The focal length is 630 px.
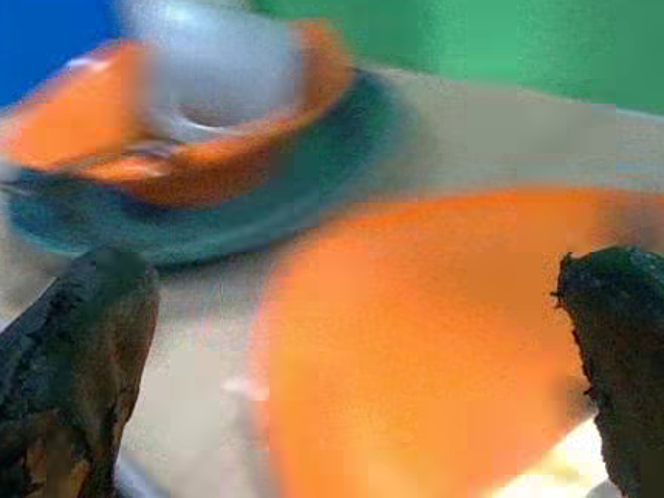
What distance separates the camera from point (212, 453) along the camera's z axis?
21.6 cm

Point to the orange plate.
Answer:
(443, 368)

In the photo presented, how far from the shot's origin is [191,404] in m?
0.234

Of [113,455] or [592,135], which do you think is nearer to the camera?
[113,455]

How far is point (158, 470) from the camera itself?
0.216 metres

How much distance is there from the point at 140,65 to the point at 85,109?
0.050 m

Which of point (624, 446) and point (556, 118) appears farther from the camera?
point (556, 118)

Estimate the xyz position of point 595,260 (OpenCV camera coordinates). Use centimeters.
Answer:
(3.8, 0.2, 9.1)

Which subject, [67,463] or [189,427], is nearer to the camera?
[67,463]

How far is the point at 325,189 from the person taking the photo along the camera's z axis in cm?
31.1

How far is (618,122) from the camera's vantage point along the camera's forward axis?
35.9cm

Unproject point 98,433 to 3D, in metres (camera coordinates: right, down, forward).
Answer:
(-0.027, 0.022, 0.074)

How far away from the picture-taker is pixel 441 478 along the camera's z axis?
0.188 meters

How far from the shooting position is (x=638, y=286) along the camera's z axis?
0.079 meters

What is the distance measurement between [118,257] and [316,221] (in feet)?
0.749

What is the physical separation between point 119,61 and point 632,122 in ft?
1.024

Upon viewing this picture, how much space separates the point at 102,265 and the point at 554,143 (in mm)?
316

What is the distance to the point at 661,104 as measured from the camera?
35.3cm
